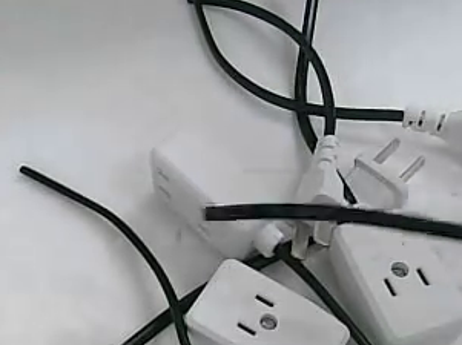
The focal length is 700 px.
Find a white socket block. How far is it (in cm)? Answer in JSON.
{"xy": [399, 292], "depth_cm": 20.8}
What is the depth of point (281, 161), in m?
0.249
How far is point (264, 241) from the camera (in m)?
0.227
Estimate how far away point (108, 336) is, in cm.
22.8
